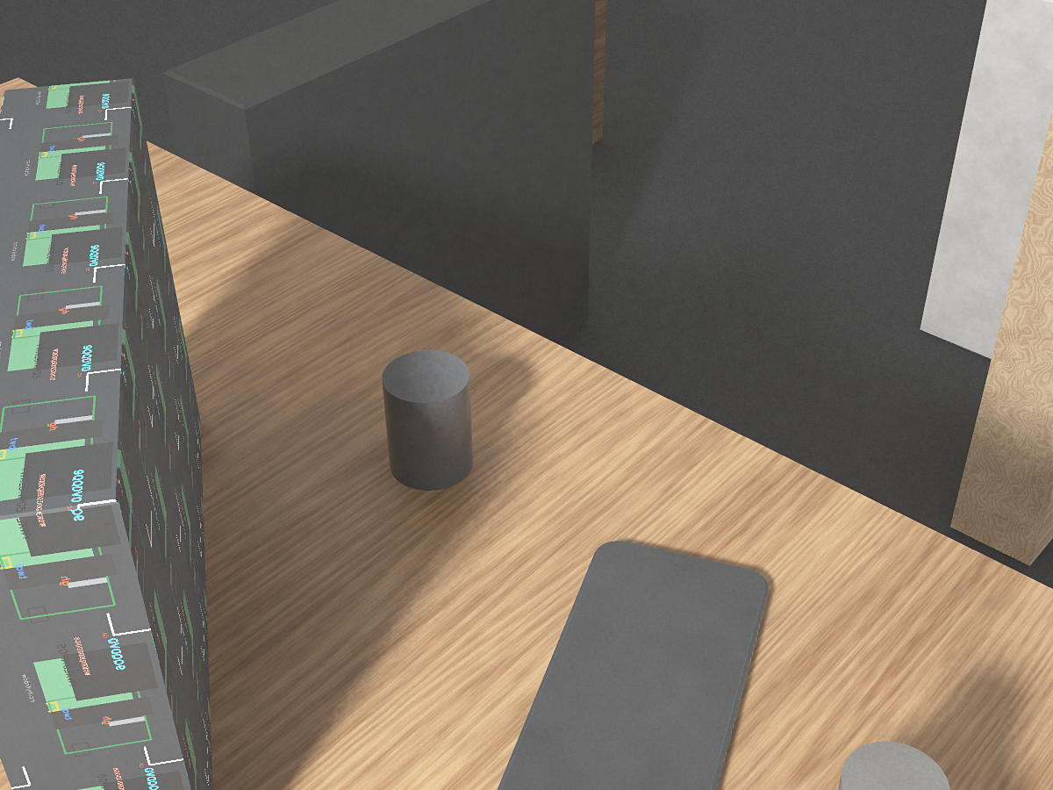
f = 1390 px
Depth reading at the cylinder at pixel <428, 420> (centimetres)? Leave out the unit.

63.0

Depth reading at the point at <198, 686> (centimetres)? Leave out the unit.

52.0

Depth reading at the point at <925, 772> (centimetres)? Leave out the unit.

39.4

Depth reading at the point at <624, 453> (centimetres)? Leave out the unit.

67.6

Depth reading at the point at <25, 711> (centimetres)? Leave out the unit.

41.7

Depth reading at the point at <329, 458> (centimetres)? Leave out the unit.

67.5

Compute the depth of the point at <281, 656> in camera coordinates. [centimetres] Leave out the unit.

57.5

